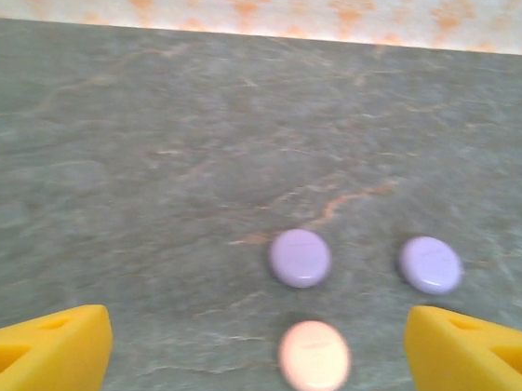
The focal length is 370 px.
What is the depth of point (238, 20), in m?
0.510
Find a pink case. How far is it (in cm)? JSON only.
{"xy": [314, 358], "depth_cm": 25.1}
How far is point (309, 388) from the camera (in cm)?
24.4
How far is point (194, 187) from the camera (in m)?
0.350
